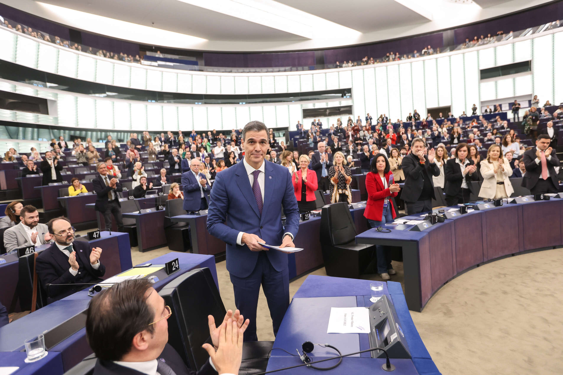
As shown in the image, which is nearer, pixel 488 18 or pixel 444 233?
pixel 444 233

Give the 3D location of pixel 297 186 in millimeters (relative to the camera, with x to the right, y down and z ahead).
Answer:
(230, -9, 4680)

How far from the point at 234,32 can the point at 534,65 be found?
56.7 ft

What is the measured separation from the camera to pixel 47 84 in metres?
14.9

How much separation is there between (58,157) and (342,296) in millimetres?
10485

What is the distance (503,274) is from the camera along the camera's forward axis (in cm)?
363

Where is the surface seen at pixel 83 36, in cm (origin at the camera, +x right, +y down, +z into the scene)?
(-1069, -813, 1798)

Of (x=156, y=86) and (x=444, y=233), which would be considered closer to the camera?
(x=444, y=233)

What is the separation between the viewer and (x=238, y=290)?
1.87 m

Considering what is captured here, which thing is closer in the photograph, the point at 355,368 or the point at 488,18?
the point at 355,368

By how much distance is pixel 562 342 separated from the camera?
2.34 meters

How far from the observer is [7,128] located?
12.8 metres

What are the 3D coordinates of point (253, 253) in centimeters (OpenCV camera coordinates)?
(-15, 37, 184)

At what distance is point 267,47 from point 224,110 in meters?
5.50

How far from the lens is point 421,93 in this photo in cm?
2147

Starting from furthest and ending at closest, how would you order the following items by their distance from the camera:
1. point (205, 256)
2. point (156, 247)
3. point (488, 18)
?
1. point (488, 18)
2. point (156, 247)
3. point (205, 256)

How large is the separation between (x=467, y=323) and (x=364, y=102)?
71.2 feet

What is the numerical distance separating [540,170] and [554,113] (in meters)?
9.01

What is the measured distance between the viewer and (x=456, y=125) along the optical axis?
12.8 meters

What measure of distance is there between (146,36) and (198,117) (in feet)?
17.9

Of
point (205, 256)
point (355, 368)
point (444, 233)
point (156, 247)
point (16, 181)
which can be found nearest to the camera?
point (355, 368)

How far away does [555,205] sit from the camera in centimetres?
419

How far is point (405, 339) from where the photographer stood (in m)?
1.21
